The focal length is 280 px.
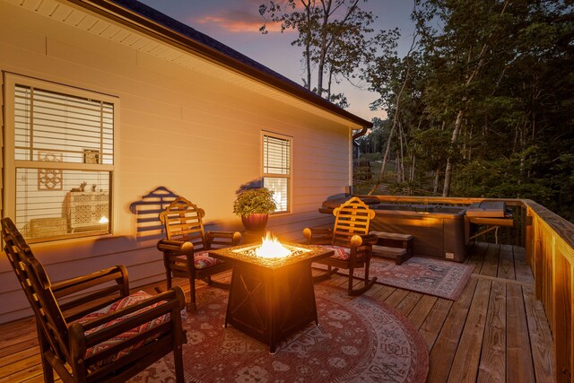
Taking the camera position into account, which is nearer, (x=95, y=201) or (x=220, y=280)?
(x=95, y=201)

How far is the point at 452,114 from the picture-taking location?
30.0 ft

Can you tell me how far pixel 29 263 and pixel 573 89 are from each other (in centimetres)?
1550

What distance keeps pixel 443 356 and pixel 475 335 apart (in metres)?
0.56

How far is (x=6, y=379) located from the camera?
1.92 m

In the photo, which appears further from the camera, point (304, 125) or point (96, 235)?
point (304, 125)

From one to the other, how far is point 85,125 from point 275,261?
2.74 metres

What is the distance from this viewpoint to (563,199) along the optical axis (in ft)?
33.7

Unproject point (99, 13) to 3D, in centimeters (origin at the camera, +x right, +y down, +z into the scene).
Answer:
(-177, -168, 263)

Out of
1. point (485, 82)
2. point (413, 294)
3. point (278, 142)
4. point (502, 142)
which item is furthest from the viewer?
point (502, 142)

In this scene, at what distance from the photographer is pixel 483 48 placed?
9.29 m

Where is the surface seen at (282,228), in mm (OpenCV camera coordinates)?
(-84, 764, 5797)

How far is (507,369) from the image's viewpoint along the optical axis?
6.65ft

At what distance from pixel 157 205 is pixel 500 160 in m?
11.2

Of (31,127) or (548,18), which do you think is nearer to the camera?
(31,127)

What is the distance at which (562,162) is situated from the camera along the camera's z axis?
10.1m

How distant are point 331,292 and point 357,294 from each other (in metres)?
0.32

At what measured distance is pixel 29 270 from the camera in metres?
1.24

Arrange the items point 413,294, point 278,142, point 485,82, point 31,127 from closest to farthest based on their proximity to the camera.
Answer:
1. point 31,127
2. point 413,294
3. point 278,142
4. point 485,82

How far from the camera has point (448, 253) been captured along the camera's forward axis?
499 cm

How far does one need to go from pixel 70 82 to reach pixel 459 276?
5.57 metres

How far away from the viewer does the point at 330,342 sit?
93.6 inches

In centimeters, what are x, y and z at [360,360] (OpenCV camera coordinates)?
(56, 129, 213)
